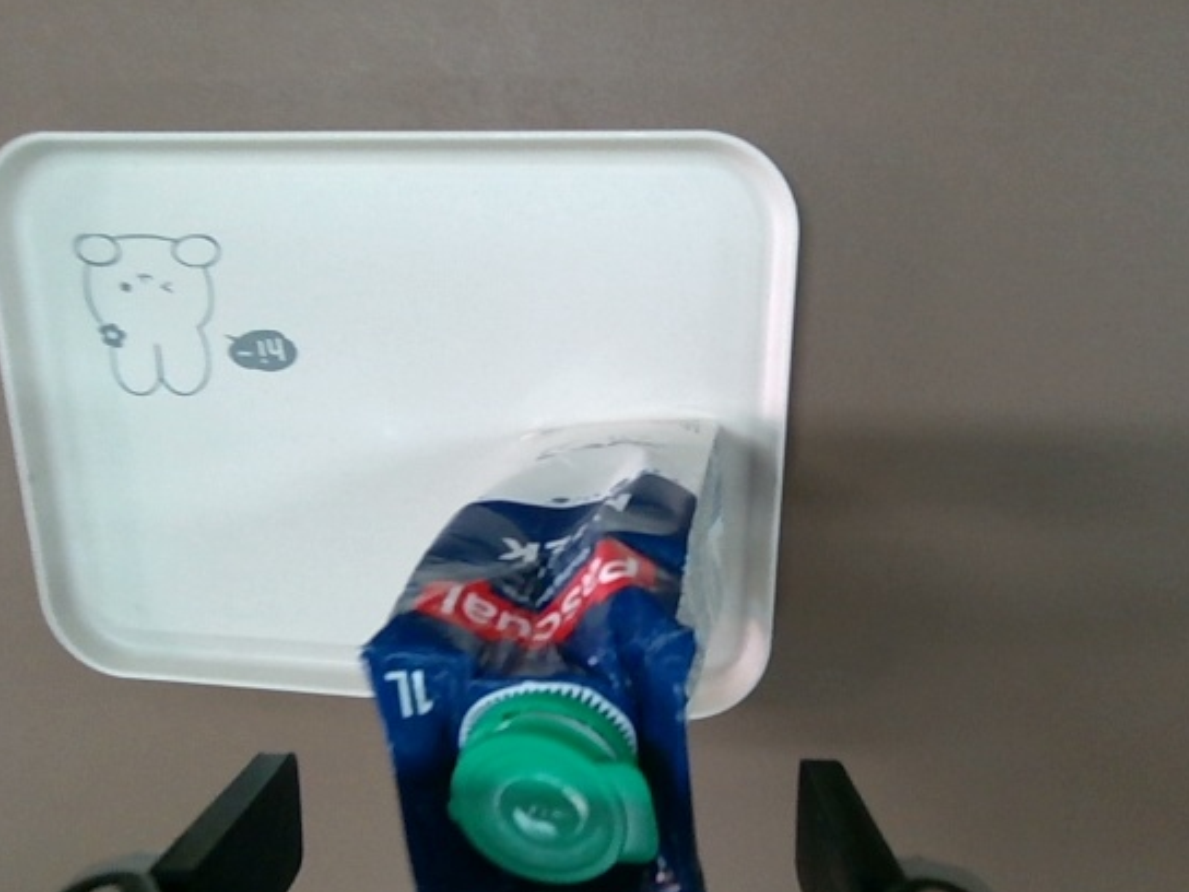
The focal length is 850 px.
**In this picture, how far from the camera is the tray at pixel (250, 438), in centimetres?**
34.3

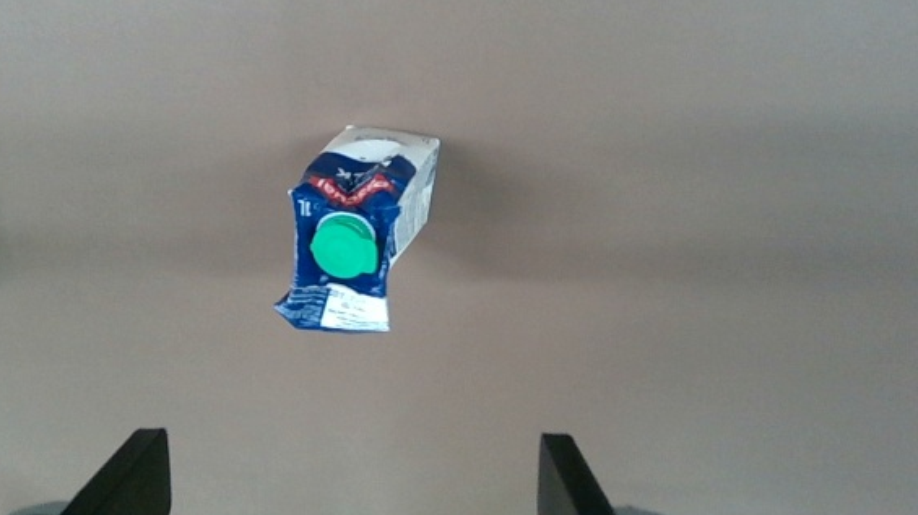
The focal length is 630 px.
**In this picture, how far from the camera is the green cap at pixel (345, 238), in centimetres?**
32.2

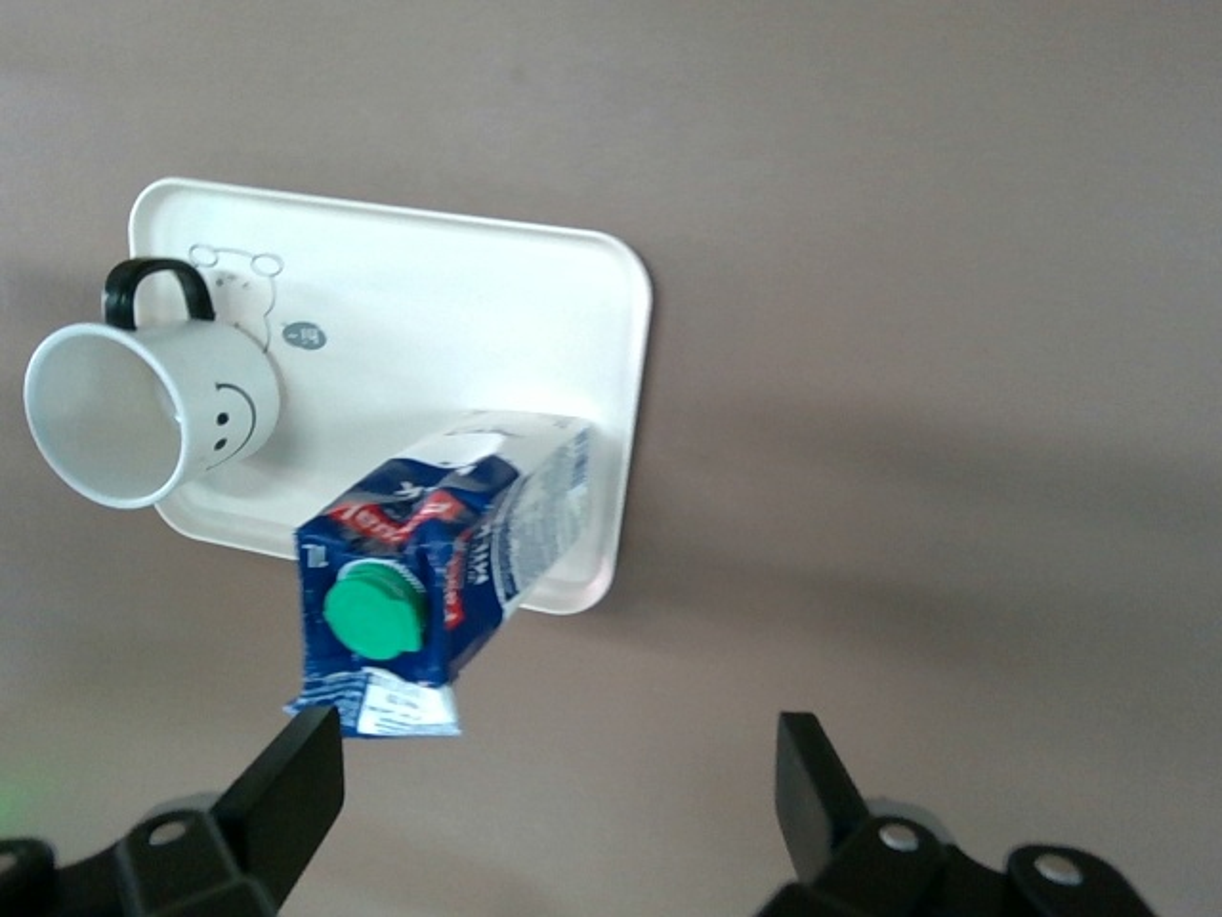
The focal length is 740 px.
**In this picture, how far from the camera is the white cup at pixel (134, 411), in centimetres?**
44.1

